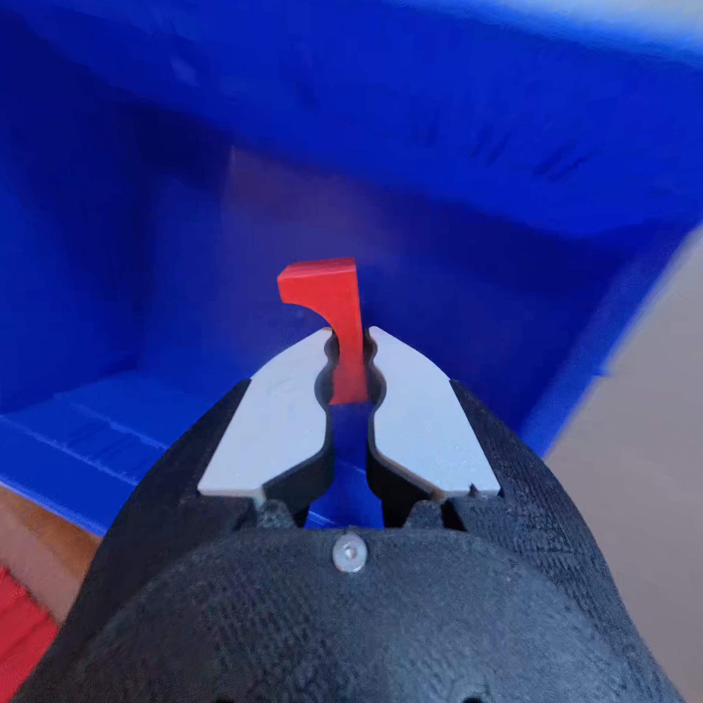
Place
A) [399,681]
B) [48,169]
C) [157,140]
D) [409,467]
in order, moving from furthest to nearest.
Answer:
1. [157,140]
2. [48,169]
3. [409,467]
4. [399,681]

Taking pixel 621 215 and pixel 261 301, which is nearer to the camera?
pixel 621 215

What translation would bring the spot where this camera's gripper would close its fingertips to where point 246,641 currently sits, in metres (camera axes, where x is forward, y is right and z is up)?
(-0.104, -0.014, -0.049)

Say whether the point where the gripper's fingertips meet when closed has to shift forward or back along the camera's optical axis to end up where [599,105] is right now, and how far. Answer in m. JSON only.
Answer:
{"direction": "back", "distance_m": 0.073}

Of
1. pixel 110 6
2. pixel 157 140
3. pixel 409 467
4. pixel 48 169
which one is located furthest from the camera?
pixel 157 140

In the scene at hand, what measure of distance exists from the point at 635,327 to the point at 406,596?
0.623 feet

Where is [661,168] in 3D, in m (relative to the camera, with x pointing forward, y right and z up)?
(0.084, 0.088, 0.052)

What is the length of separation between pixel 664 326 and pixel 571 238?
2.72 inches

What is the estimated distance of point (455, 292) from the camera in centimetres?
17.3

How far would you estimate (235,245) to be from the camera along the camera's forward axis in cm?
19.5

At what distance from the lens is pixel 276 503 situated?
0.060 meters

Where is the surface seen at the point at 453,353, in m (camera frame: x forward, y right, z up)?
(0.183, 0.063, -0.001)

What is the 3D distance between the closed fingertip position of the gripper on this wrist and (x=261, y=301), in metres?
0.087

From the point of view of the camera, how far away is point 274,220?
7.29 inches

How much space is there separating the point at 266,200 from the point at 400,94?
114mm

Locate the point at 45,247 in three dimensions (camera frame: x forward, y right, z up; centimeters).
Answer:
(16.5, -17.1, 5.8)

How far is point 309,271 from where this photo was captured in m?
0.113

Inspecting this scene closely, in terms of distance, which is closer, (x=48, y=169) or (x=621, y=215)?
(x=621, y=215)

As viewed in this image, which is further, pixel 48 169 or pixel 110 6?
pixel 48 169

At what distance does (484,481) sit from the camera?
65 mm

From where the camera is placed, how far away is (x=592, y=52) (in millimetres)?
61

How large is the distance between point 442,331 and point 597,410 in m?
0.101

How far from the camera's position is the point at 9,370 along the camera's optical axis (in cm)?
17.1

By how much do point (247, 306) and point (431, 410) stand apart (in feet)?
0.527

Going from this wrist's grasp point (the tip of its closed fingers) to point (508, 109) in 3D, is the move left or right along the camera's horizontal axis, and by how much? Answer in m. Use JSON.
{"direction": "right", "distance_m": 0.044}

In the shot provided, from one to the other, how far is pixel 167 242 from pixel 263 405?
181mm

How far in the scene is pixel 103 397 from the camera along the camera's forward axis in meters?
0.209
